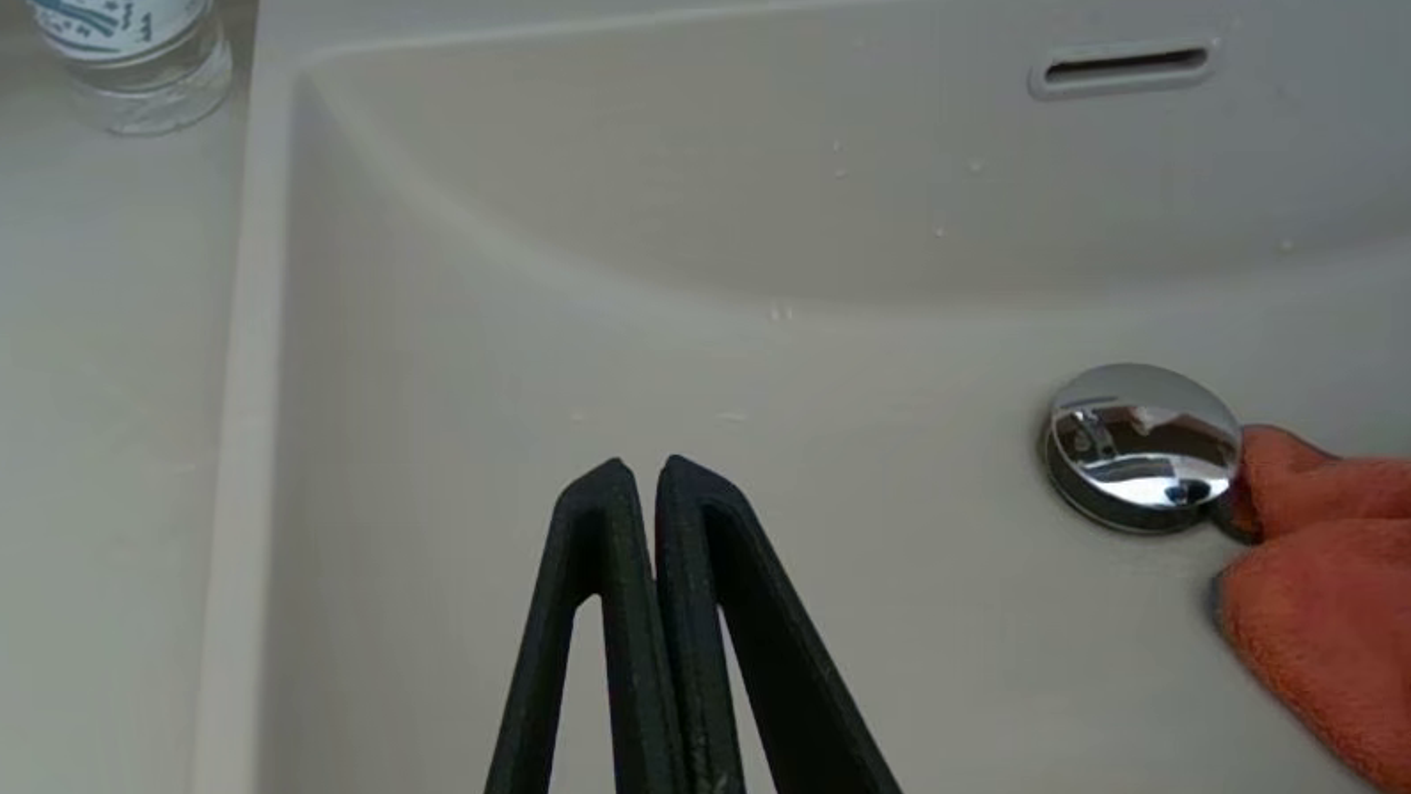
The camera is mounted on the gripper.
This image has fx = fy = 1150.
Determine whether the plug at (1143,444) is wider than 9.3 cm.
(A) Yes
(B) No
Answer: (B) No
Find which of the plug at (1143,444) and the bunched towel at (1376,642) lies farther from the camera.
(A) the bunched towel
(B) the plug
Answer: (B) the plug
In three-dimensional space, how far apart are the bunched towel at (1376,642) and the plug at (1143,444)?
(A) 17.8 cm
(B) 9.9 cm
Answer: (B) 9.9 cm
